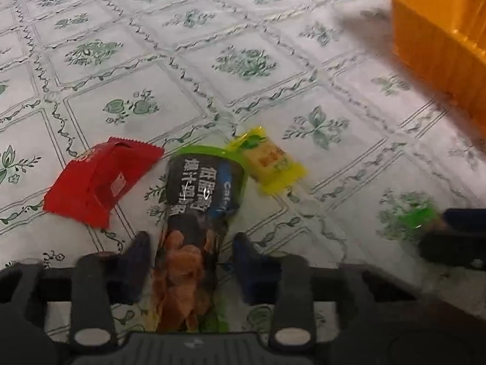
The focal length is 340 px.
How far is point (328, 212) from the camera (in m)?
0.18
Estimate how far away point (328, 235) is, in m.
0.17
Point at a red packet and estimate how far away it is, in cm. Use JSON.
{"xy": [93, 183], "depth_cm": 17.9}
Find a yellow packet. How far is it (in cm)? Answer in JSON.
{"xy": [271, 166], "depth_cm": 19.8}
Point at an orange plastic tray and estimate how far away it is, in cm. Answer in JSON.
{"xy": [457, 38], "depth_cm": 19.5}
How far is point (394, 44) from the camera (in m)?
0.28
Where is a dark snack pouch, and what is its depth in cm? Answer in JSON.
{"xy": [205, 179], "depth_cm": 17.8}
